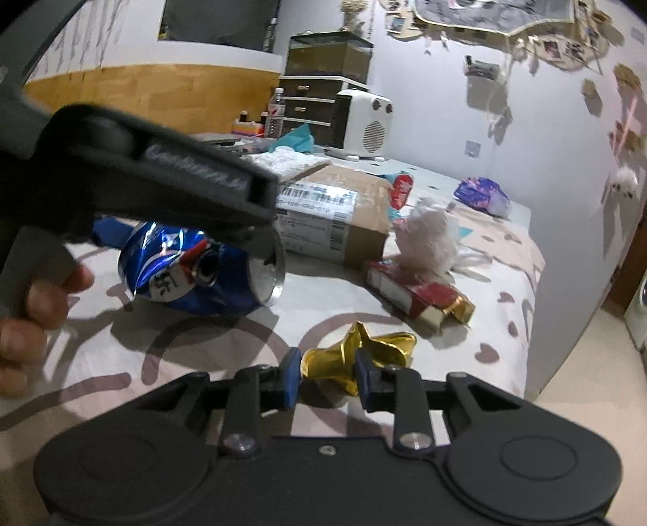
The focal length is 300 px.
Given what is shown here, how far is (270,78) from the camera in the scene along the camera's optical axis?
1.261 metres

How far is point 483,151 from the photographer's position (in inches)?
35.67

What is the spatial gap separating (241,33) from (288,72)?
42.9 cm

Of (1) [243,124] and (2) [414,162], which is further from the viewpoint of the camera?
(1) [243,124]

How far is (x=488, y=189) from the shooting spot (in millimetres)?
596

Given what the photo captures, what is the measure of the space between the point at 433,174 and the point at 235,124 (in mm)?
928

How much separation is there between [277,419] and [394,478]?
106 millimetres

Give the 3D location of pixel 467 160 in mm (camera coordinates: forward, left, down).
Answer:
(954, -500, -440)

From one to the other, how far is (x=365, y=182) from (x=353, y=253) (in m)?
0.075

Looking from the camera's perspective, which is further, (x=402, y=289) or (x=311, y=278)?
(x=311, y=278)

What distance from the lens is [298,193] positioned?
0.266 metres

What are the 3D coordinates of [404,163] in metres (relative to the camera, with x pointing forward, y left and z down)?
(1.039, -0.276, -0.436)

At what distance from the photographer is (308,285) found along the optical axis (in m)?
0.251

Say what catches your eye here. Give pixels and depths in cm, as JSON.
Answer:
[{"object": "crumpled gold foil wrapper", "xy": [380, 344], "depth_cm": 14.6}, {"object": "bear-print cloth", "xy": [202, 344], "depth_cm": 17.5}, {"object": "crumpled white bag", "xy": [429, 239], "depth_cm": 21.9}, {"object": "red packet", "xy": [417, 291], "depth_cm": 21.8}]

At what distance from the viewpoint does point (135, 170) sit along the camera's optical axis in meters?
0.065

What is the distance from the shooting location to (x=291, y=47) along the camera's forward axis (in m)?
0.994

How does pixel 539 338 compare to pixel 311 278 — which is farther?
pixel 539 338

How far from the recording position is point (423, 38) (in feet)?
2.763
